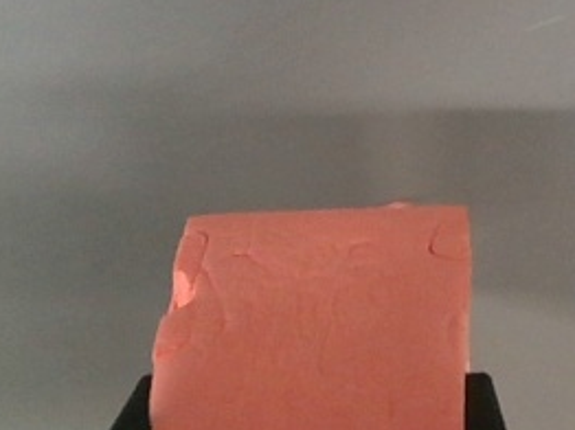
closest to lens, the surface at (23, 257) or the surface at (264, 393): the surface at (264, 393)
depth of the orange block at (317, 398): 5.6 inches
nearer of the surface at (361, 23) and the surface at (121, 277): the surface at (361, 23)
the orange block at (317, 398) to the surface at (121, 277) straight line: 6.5 inches
camera-to-surface at (82, 371) distance: 12.7 inches
range to the surface at (257, 117): 9.9 inches
